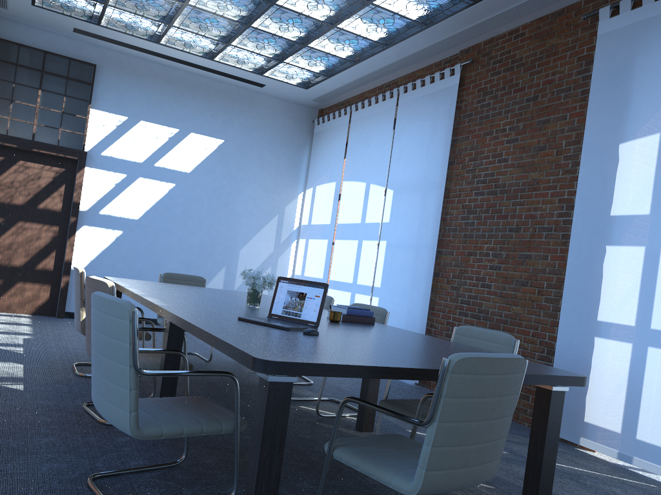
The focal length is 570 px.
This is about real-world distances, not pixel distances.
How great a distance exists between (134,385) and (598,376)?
12.3 ft

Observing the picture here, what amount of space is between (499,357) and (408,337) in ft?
4.88

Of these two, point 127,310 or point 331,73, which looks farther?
point 331,73

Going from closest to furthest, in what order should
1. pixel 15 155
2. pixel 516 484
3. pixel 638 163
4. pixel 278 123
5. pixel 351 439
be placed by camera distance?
1. pixel 351 439
2. pixel 516 484
3. pixel 638 163
4. pixel 15 155
5. pixel 278 123

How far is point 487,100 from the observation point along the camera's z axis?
20.6ft

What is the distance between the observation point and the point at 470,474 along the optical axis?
2281 mm

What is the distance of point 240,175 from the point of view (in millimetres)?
9459

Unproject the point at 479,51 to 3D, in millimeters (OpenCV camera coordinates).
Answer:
(1692, -2494, 6504)

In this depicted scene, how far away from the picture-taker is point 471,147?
642 cm

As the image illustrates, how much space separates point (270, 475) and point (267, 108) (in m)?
8.28

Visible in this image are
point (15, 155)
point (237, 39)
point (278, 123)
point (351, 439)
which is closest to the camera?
point (351, 439)

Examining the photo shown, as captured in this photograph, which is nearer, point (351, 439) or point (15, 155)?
point (351, 439)

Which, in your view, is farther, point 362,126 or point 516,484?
point 362,126

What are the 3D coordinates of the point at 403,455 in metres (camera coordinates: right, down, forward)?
(0.32, 0.81, 2.50)

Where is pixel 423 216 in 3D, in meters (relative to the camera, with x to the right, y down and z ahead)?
(1.12, -0.65, 6.92)

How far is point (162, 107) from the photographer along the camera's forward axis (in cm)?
881

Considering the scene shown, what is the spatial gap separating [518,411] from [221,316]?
3.28 m

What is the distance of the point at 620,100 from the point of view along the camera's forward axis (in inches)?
187

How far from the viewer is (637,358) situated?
4352 mm

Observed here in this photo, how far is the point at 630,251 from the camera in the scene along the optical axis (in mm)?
4508

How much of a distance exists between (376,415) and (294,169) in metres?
5.92

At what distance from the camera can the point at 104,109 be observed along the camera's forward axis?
8423 millimetres

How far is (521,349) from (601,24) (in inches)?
118
